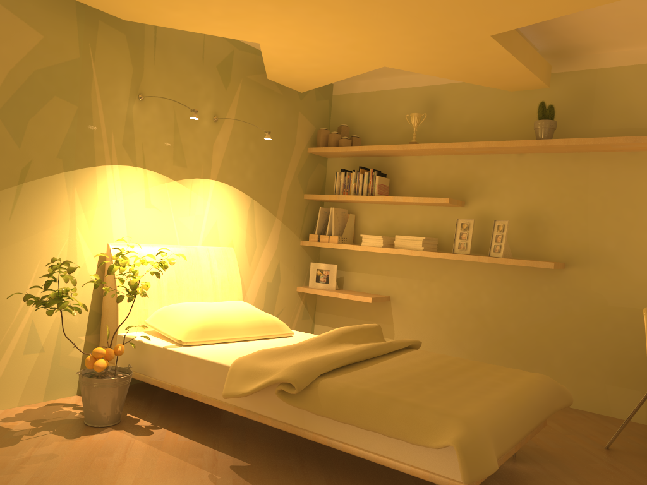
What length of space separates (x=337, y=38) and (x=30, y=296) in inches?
81.9

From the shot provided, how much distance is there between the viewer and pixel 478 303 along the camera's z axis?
4197 millimetres

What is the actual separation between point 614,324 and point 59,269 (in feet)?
10.9

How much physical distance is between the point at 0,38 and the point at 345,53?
1859 mm

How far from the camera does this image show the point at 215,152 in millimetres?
3971

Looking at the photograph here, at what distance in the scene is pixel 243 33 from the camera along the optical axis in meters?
3.21

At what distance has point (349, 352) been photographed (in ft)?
8.71

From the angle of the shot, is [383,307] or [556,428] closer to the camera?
[556,428]

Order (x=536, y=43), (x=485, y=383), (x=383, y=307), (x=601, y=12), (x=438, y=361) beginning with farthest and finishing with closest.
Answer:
(x=383, y=307), (x=536, y=43), (x=601, y=12), (x=438, y=361), (x=485, y=383)

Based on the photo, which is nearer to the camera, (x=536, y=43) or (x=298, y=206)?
(x=536, y=43)

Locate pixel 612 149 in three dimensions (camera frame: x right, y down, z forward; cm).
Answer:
(187, -60, 362)

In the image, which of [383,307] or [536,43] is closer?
[536,43]

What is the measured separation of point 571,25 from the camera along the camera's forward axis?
3.35 metres

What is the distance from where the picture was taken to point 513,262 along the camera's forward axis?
3.76 m

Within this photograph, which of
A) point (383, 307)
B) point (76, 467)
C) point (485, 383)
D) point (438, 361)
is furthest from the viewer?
point (383, 307)

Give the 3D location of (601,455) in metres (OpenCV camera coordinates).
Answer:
(1.45, 1.11, 2.93)

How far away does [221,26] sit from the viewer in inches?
123

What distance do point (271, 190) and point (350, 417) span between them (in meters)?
2.60

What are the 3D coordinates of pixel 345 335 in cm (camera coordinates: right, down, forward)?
(12, 53, 318)

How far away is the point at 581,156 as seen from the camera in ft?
12.5

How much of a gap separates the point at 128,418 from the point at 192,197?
4.99 ft

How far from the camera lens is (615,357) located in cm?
365

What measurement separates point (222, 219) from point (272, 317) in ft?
3.15
